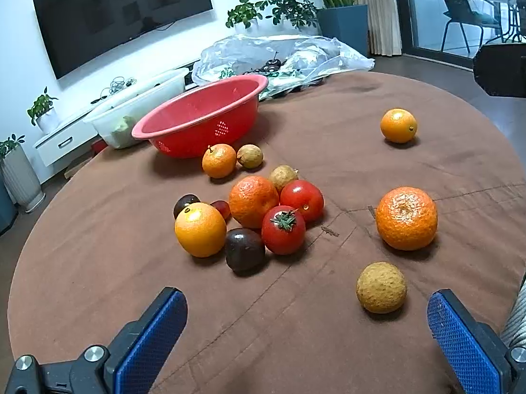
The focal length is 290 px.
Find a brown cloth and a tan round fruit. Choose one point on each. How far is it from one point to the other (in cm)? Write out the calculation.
Brown cloth: pixel (297, 360), depth ≈ 13.9 cm
Tan round fruit: pixel (381, 287), depth ≈ 14.4 cm
Offset in the image plane ≈ 5.9 cm
Depth offset = 14.4 - 13.9 = 0.5 cm
Total distance = sqrt(offset in the image plane^2 + depth offset^2) = sqrt(5.9^2 + 0.5^2) = 5.9 cm
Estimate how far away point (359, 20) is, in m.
2.01
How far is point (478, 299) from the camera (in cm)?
14.2
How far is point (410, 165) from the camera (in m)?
0.26
